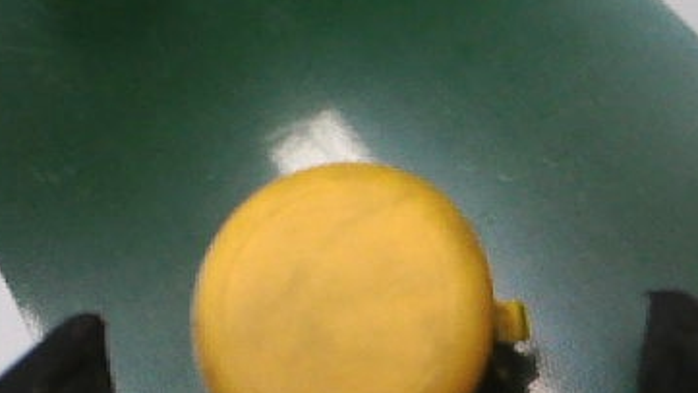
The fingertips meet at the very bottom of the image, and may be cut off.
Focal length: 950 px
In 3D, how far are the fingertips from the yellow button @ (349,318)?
0.009 m
